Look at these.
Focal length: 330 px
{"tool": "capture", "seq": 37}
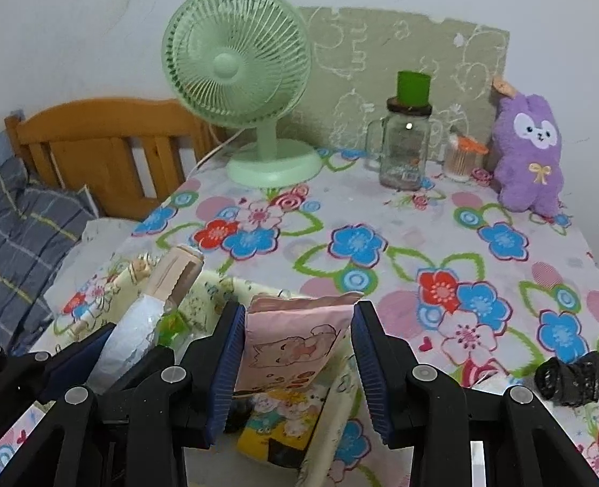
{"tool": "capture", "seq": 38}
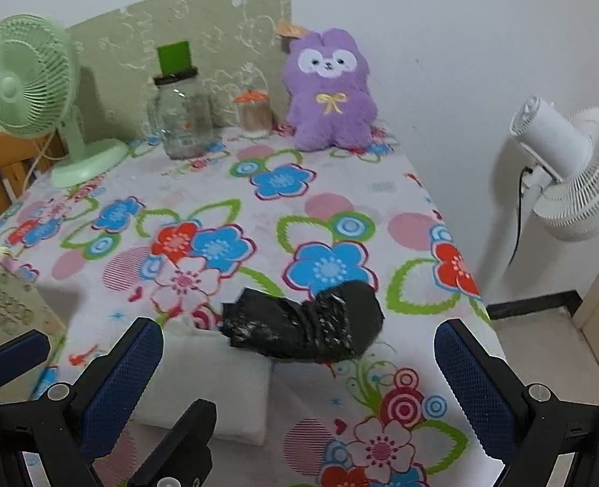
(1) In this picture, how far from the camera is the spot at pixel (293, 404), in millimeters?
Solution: Around 192 mm
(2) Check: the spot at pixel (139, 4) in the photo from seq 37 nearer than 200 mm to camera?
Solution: No
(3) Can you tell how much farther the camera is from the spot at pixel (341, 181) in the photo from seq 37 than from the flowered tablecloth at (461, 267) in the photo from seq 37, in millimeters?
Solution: Around 171 mm
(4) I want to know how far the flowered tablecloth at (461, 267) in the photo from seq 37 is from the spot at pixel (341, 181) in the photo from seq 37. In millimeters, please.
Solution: Around 253 mm
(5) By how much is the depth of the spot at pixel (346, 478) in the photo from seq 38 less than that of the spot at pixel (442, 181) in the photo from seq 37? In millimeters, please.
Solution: 389 mm
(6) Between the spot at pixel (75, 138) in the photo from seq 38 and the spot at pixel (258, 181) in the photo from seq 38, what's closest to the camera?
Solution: The spot at pixel (258, 181) in the photo from seq 38
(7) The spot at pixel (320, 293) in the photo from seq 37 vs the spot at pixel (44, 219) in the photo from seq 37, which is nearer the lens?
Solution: The spot at pixel (320, 293) in the photo from seq 37
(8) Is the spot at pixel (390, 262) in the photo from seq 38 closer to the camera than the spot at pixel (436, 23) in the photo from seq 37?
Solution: Yes
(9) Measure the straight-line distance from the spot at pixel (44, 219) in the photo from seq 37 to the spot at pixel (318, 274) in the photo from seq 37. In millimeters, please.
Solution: Around 837 mm
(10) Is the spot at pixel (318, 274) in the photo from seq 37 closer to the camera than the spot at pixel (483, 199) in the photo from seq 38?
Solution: Yes
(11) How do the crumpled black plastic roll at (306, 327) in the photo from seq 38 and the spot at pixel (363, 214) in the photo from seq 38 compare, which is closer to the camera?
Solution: The crumpled black plastic roll at (306, 327) in the photo from seq 38
